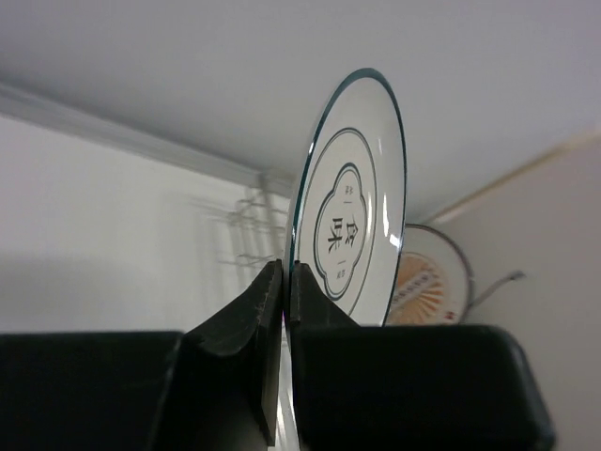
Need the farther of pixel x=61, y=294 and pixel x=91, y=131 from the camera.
pixel x=91, y=131
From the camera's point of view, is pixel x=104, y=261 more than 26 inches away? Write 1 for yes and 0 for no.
0
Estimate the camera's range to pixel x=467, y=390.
approx. 1.2 inches
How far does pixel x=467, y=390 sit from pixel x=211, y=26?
approx. 18.6 inches
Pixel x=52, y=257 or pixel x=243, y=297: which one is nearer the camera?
pixel x=243, y=297
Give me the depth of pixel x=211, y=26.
approx. 16.5 inches
